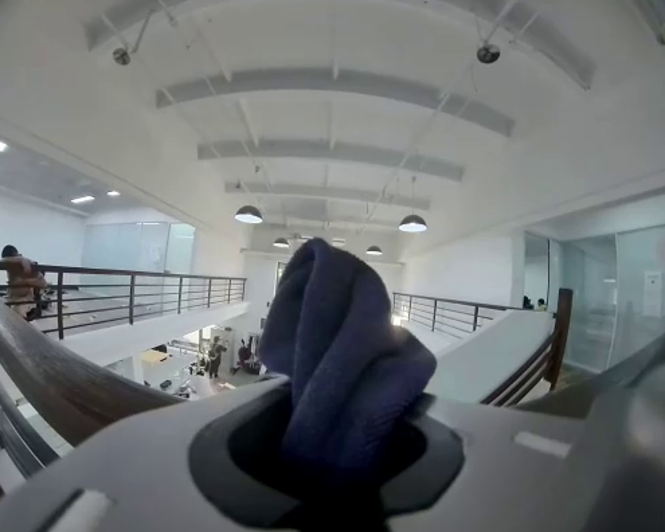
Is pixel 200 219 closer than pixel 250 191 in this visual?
Yes

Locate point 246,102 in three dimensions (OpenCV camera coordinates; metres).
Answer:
(-1.132, -2.245, 2.260)

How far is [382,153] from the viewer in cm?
326.3

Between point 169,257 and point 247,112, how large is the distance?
3.522 meters

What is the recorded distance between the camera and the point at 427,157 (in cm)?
316.4

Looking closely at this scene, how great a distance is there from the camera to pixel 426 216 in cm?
497.1

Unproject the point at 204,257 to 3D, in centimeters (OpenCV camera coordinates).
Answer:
(-302.5, -24.9, 436.0)

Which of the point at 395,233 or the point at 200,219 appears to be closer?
the point at 200,219

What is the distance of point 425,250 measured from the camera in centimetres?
502.8

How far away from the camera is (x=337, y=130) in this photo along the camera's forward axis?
9.355ft

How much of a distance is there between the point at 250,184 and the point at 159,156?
222.8cm

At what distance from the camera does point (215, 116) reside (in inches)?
95.18

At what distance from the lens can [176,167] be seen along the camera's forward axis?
2.773 metres

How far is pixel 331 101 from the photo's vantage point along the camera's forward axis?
7.492 ft

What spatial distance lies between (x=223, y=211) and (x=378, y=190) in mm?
3706

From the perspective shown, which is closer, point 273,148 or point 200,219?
point 273,148

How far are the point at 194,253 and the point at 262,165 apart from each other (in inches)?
93.53

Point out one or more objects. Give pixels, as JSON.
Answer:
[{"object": "handrail", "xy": [46, 375]}, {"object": "cloth", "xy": [341, 355]}]
